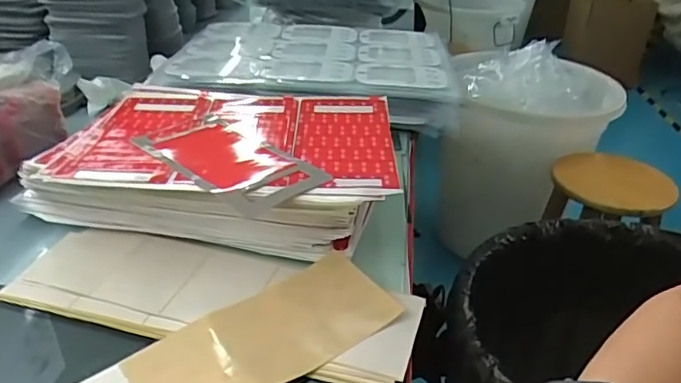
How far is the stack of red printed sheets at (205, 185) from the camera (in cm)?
57.1
